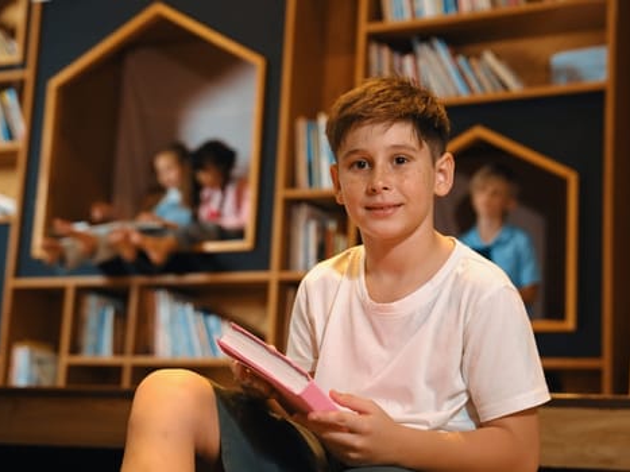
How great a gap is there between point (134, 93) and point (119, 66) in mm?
145

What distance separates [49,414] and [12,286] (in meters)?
1.87

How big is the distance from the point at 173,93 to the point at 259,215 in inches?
33.2

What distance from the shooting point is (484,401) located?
53.2 inches

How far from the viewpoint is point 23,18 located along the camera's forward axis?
14.7ft

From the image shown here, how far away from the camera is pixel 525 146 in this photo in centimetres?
342

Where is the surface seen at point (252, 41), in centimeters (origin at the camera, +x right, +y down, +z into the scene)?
(-23, -73, 399)

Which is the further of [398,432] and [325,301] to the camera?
[325,301]

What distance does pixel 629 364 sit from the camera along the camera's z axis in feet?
11.0

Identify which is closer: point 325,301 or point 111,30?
point 325,301

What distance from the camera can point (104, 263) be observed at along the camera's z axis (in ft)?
13.2

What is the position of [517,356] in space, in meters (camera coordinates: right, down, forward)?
(0.26, 0.15, 1.36)

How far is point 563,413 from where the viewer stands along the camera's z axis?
78.0 inches

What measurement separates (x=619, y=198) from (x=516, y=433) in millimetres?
2118

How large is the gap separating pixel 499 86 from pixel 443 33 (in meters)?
0.32

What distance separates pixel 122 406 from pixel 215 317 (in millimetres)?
1539

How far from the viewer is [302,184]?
3744 millimetres

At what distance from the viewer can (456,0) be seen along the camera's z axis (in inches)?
143

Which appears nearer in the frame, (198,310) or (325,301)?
(325,301)

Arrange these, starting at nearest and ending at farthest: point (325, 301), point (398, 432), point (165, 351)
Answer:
point (398, 432)
point (325, 301)
point (165, 351)

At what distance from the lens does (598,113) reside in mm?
3311

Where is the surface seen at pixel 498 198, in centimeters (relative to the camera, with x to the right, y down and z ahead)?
(60, -12, 351)

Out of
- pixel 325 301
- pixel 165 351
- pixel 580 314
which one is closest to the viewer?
pixel 325 301
